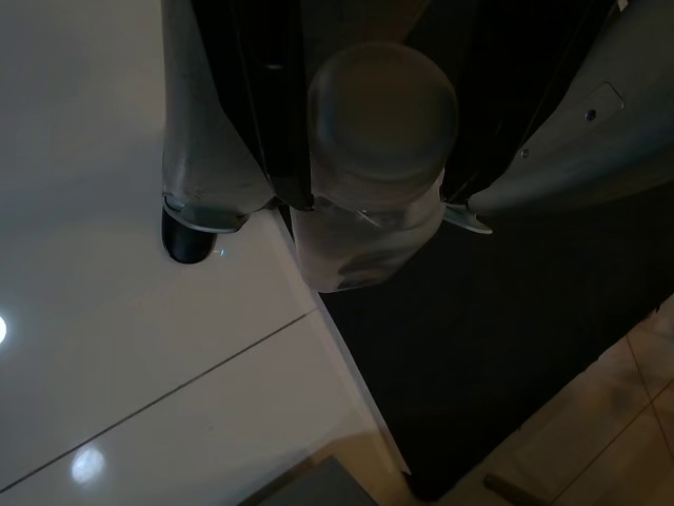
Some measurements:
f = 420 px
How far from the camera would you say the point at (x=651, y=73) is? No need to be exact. Approximately 20 cm
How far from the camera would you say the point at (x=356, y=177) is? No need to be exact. Approximately 9 cm
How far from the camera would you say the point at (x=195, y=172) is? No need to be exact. Approximately 22 cm
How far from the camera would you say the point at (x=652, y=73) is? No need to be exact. Approximately 20 cm
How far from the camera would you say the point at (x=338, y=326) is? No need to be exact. Approximately 65 cm
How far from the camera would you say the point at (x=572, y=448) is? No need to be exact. Approximately 91 cm
